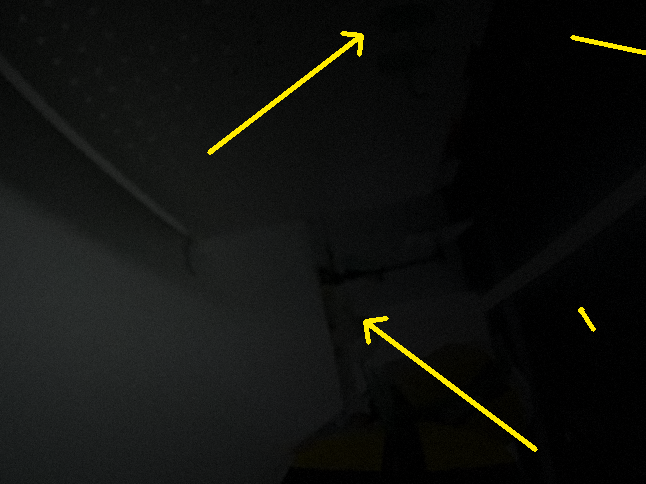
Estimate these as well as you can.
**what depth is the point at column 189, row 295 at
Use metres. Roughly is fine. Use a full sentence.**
From the lens, the point at column 189, row 295 is about 0.6 meters away.

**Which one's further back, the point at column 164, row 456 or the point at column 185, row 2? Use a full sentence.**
Of the point at column 164, row 456 and the point at column 185, row 2, the more remote from the camera is the point at column 164, row 456.

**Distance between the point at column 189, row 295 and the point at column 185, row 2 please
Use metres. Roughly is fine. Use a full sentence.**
Measured in 3D, the distance from the point at column 189, row 295 to the point at column 185, row 2 is 0.4 meters.

